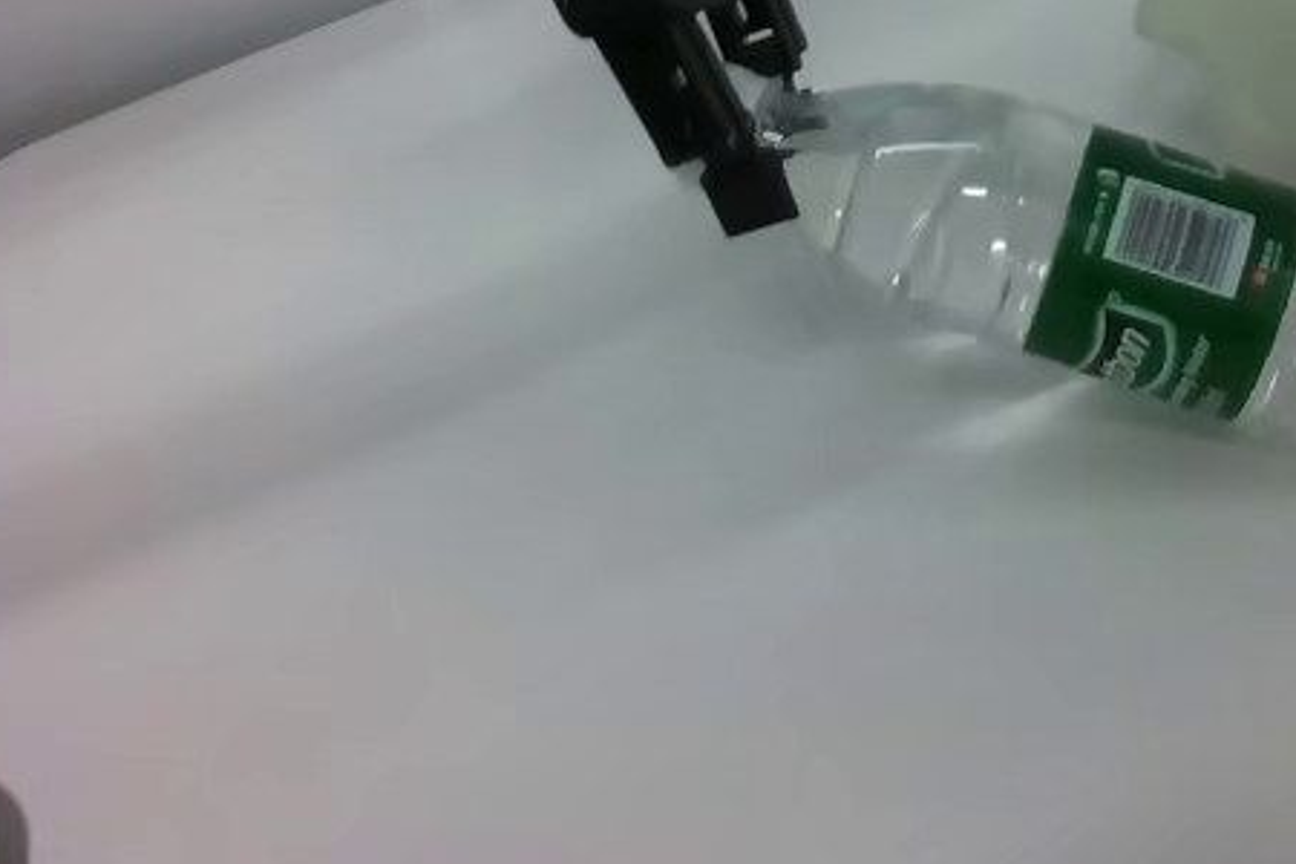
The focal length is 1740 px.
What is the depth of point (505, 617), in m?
0.459
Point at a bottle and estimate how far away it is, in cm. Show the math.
Pixel: (1239, 298)
Edges: (1036, 353), (1107, 131)
Size in the image = √((1107 - 1036)² + (353 - 131)²) = 233 px
Actual size ≈ 5.6 cm
Distance from the camera = focal length × actual size / size in the image = 1740 × 5.6 / 233 = 41.8 cm
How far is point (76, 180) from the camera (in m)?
0.757
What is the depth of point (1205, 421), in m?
0.453
